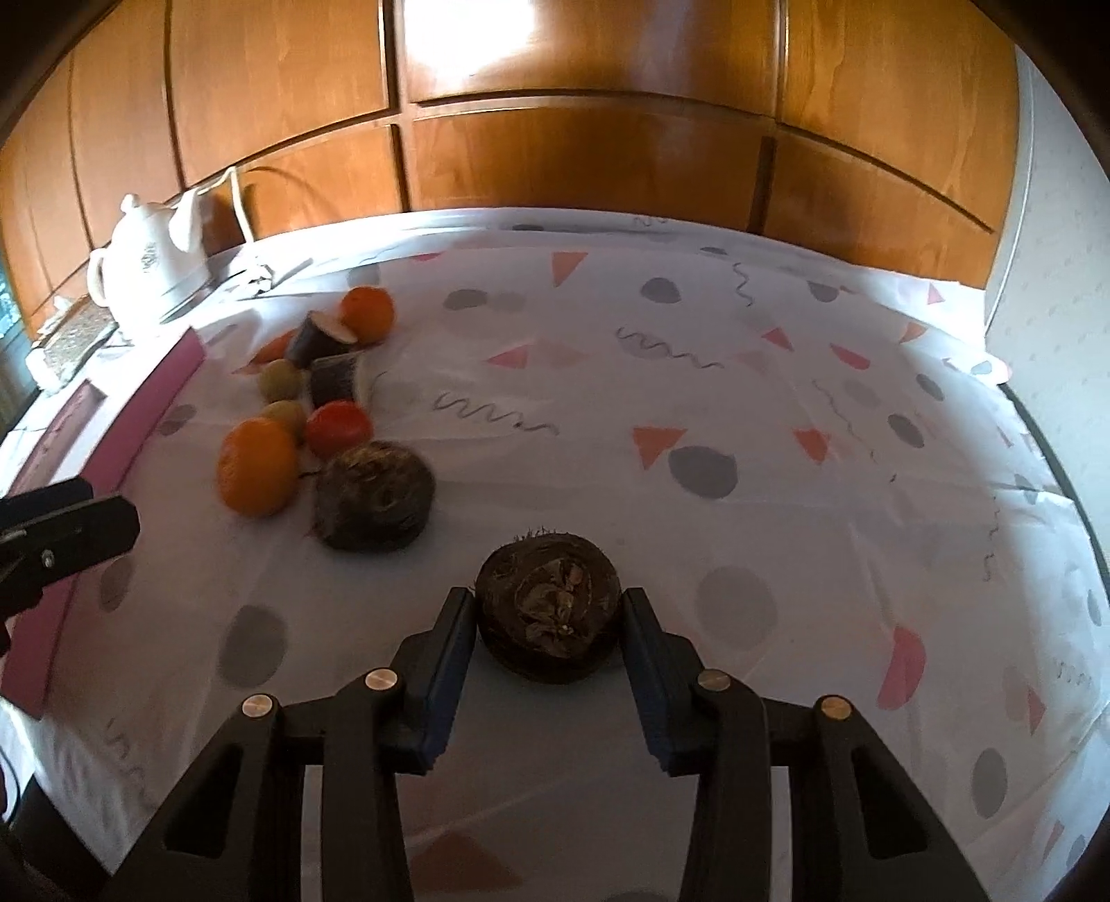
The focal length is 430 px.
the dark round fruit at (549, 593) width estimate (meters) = 0.037
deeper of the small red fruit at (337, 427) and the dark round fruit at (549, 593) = small red fruit
